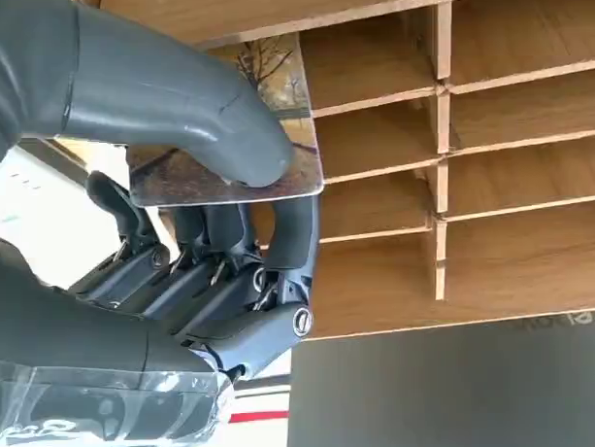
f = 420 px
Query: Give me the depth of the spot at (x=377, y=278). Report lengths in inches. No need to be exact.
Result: 9 in
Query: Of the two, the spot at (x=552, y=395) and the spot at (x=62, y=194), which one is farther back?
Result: the spot at (x=62, y=194)
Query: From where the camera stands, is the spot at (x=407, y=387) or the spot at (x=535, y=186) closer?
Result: the spot at (x=535, y=186)
